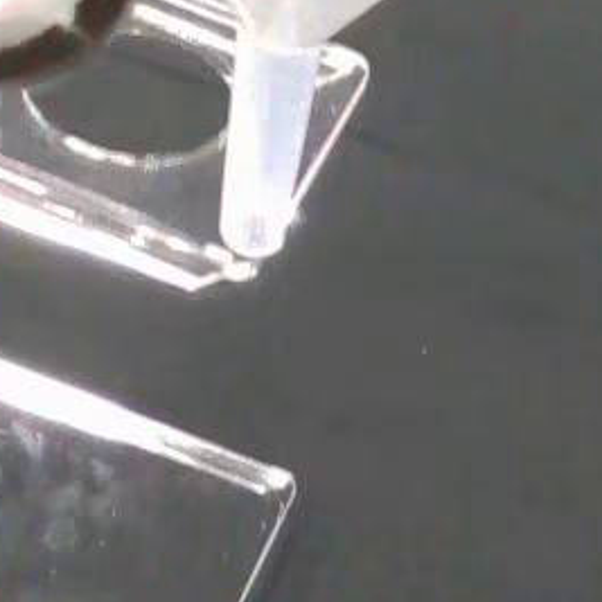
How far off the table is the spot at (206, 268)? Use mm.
183 mm

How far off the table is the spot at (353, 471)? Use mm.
0 mm

